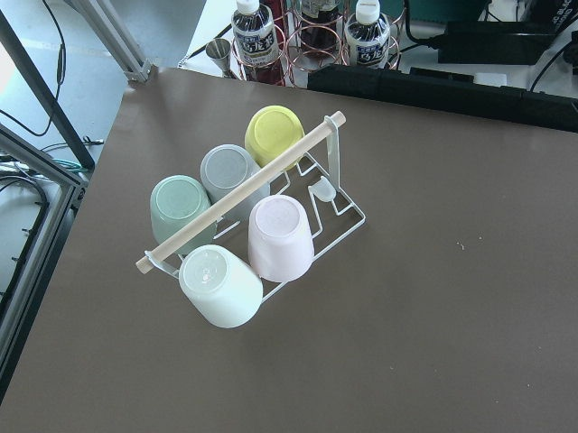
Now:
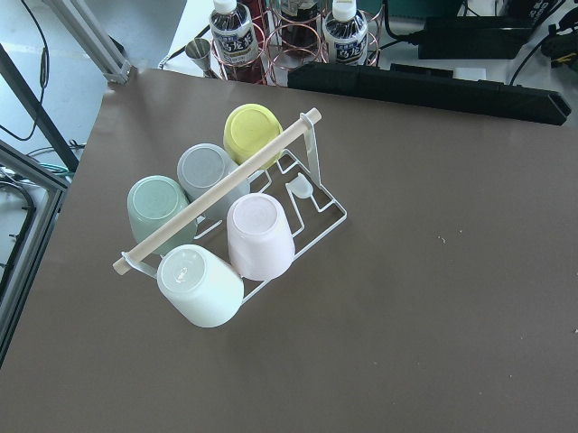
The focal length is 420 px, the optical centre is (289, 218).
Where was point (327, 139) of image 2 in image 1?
[346, 142]
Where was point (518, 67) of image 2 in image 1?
[539, 73]
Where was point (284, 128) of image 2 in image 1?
[306, 130]
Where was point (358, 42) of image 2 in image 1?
[381, 46]
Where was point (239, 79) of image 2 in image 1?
[259, 80]
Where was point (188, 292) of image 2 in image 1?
[210, 293]
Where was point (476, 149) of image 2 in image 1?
[497, 155]
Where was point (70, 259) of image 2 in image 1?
[89, 255]
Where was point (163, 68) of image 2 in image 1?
[183, 67]
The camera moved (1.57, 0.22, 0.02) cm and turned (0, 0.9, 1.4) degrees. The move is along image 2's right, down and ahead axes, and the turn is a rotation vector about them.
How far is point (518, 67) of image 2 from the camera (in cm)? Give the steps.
In image 1: (539, 73)
Lens distortion: small
Corrected for the turn = (539, 73) rotated by (0, -0.9, -1.4) degrees = (527, 68)
Parallax in x = 527 - 518 = 9 px, too small to triangulate
Estimated depth ≈ 71.1 cm
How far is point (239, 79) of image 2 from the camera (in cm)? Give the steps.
In image 1: (259, 80)
Lens distortion: small
Corrected for the turn = (259, 80) rotated by (0, -0.9, -1.4) degrees = (249, 81)
Parallax in x = 249 - 239 = 10 px
Pixels from centre = 249 - 289 = -40 px
Depth = (focal length · move right - pixels from centre · move ahead) / parallax = (420 · 1.57 - (-40) · 0.02) / 10 = (659.4 - (-0.8)) / 10 = 660.2 / 10 = 66.0 cm
